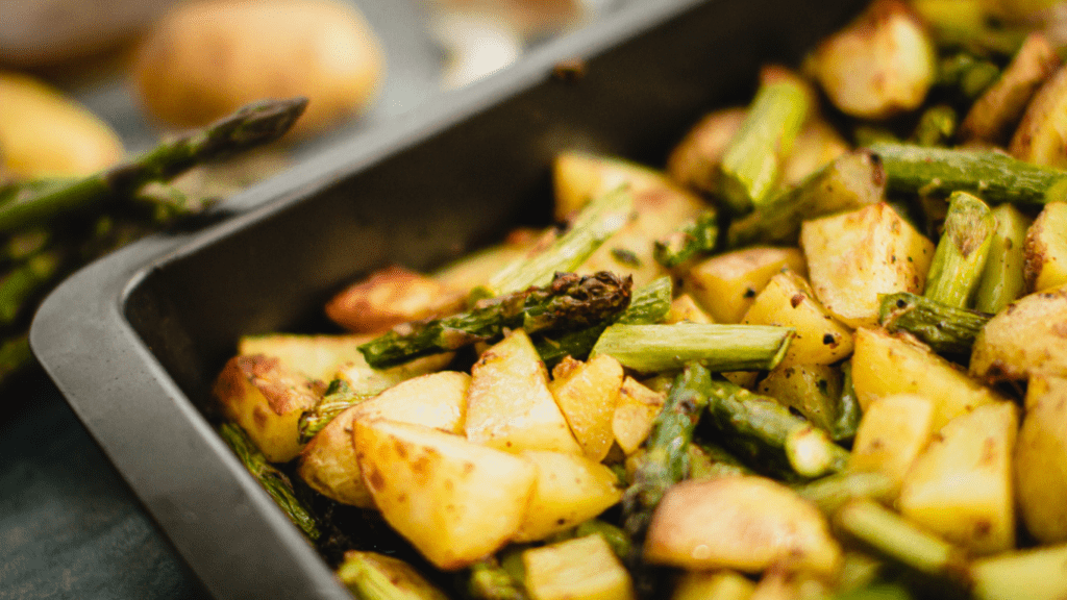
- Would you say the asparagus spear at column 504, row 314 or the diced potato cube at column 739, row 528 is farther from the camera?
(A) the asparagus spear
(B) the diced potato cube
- (A)
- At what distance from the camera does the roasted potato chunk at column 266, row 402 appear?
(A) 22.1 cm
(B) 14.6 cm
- (B)
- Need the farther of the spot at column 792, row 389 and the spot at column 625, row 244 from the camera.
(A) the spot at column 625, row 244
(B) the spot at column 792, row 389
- (A)
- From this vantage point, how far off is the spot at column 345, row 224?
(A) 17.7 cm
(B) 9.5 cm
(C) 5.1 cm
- (A)
